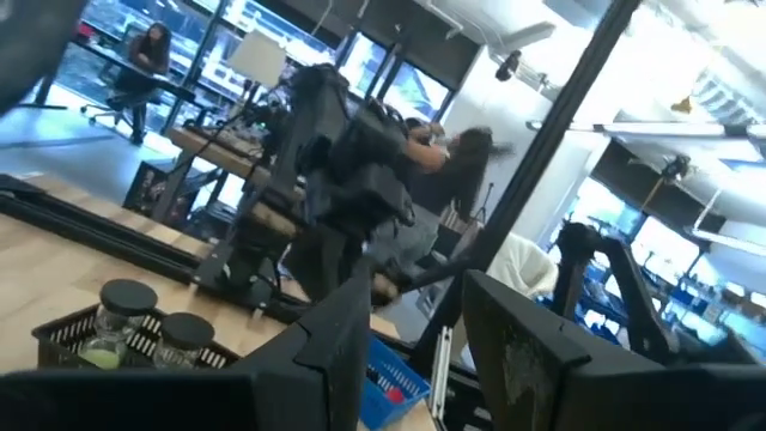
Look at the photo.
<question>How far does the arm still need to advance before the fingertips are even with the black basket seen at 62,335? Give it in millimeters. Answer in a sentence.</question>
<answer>The axial distance from the jaws to the black basket seen at 62,335 is 189 millimeters.</answer>
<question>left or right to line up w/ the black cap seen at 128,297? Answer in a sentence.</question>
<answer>Measured against the claw, the black cap seen at 128,297 lies left.</answer>
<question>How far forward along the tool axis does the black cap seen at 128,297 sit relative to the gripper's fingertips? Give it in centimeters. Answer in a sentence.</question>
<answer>Only counting the approach direction, the black cap seen at 128,297 is forward of the fingertip plane by 20.5 centimeters.</answer>
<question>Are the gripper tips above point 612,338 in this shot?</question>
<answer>Yes.</answer>
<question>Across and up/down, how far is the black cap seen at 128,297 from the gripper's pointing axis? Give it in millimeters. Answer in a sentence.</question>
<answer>The sideways and vertical offset from the gripper's axis to the black cap seen at 128,297 is 243 millimeters to the left and 130 millimeters down.</answer>
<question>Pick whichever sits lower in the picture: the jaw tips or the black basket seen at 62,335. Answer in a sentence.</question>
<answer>The black basket seen at 62,335 is lower in the picture.</answer>
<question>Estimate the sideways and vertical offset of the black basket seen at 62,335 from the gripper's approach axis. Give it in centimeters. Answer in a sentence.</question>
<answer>The sideways and vertical offset from the gripper's axis to the black basket seen at 62,335 is 29.9 centimeters to the left and 15.9 centimeters down.</answer>
